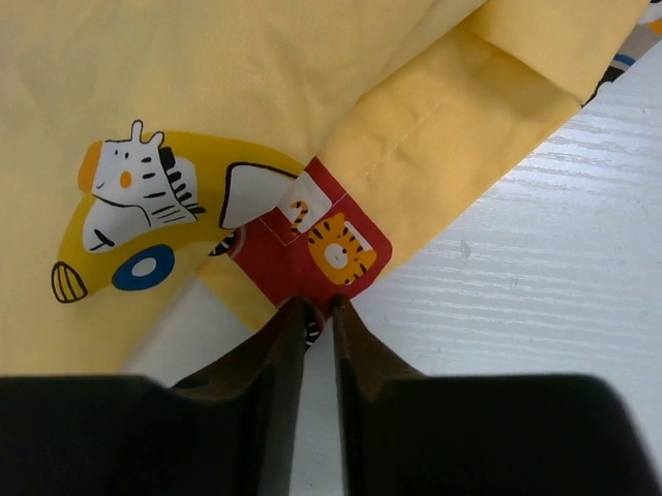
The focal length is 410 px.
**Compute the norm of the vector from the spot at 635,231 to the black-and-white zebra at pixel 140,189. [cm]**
15.6

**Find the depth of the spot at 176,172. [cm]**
9.4

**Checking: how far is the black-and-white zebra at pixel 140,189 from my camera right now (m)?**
0.094

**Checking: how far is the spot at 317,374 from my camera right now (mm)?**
156

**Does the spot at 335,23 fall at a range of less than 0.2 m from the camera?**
Yep

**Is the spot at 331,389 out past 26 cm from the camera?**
Nope

